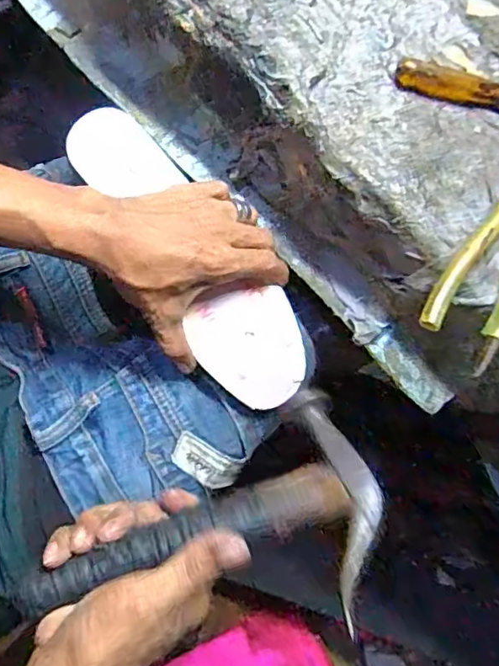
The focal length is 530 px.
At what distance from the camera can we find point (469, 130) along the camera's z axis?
393mm

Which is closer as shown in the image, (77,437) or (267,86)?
(267,86)

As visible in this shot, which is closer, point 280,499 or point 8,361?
point 280,499

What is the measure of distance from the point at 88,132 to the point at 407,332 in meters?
0.308

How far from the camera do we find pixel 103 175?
41.3 cm

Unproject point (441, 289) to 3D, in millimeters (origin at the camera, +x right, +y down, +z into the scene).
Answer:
(117, -33, 365)

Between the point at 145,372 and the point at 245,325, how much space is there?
97mm

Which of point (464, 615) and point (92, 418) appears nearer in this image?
point (92, 418)

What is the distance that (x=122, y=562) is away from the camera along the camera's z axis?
1.129 ft

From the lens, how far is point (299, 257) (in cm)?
46.5

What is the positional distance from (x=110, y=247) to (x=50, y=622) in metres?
0.232

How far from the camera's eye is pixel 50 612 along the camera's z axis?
0.340m

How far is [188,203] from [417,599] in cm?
73.8

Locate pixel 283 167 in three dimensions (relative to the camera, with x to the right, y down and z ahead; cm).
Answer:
(2.3, -13.8, 42.2)

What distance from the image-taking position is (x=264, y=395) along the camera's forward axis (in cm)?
44.5

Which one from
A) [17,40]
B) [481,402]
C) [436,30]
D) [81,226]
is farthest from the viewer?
[17,40]

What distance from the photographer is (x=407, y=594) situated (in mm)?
895

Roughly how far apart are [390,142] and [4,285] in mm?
339

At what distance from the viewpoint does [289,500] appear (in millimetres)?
362

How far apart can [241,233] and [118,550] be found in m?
0.230

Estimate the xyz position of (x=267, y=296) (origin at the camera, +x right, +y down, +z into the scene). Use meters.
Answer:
(0.009, -0.034, 0.439)

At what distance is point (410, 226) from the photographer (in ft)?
1.247

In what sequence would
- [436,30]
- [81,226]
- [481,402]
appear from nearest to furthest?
[81,226]
[436,30]
[481,402]
